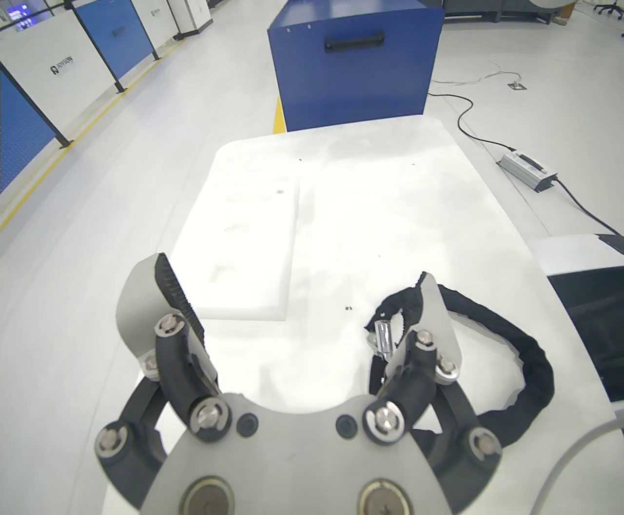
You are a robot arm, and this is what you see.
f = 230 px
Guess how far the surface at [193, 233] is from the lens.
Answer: about 0.42 m
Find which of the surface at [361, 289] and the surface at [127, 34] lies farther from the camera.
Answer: the surface at [127, 34]
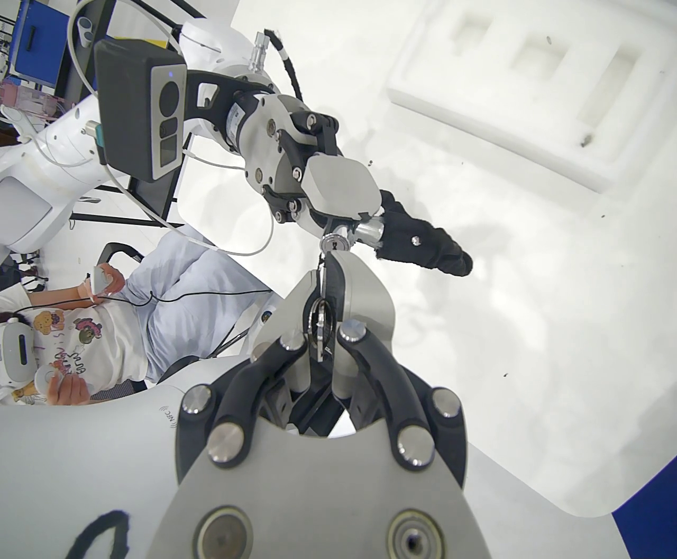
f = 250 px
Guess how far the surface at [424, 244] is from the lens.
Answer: about 0.17 m
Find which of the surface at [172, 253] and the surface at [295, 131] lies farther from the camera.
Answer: the surface at [172, 253]
